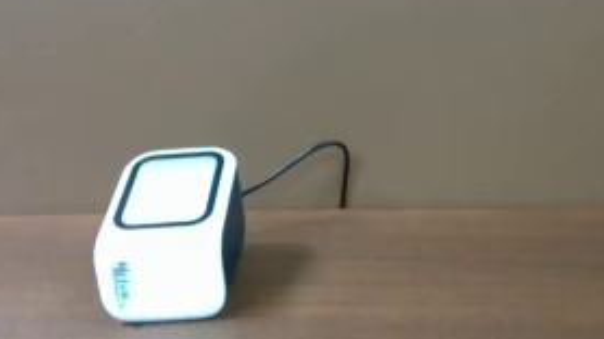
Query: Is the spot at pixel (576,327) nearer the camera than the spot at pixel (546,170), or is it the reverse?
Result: spot at pixel (576,327)
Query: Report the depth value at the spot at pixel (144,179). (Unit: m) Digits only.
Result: 0.544
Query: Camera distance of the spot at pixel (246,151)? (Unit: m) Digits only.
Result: 0.651
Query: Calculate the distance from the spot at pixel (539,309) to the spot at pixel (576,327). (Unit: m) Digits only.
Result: 0.030
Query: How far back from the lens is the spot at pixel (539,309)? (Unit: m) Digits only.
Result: 0.450
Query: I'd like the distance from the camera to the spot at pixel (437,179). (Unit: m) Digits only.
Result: 0.615
